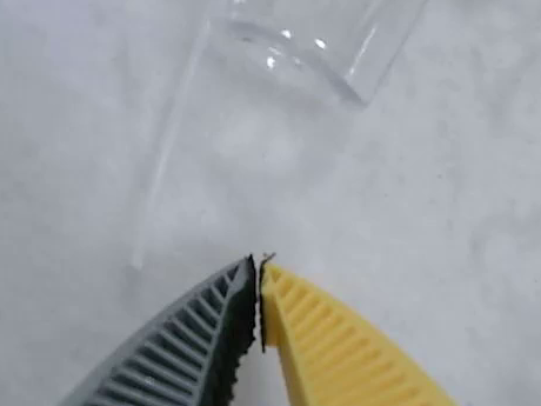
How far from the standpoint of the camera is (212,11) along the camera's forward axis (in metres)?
0.157

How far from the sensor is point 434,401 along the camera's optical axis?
3.53 inches

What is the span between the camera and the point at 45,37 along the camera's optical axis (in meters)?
0.162

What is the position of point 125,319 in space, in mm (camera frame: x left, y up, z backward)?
(41, -33, -155)

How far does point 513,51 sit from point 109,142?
117 mm

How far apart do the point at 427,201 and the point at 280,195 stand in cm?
4.1

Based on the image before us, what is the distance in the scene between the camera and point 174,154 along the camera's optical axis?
15.6 cm

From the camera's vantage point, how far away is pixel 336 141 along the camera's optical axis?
0.485ft

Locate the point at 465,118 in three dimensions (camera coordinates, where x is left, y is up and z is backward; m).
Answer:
(-0.053, 0.023, -0.142)

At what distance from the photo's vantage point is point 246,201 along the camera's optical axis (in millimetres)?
152

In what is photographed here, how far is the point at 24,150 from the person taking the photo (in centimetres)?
16.4

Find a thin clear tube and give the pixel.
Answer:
(161, 164)

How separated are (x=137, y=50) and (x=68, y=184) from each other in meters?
0.045

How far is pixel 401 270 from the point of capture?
0.143 m

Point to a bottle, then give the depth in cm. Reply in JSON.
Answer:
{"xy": [319, 1], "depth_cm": 14.9}
